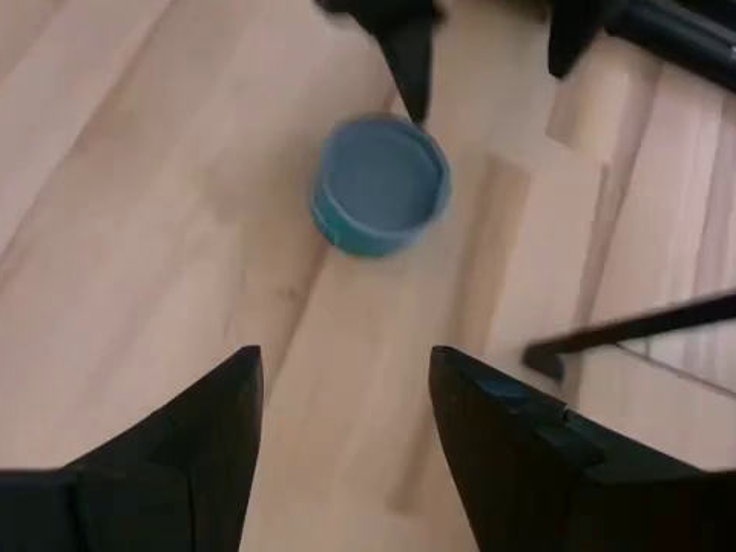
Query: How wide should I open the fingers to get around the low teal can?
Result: 2.5 in
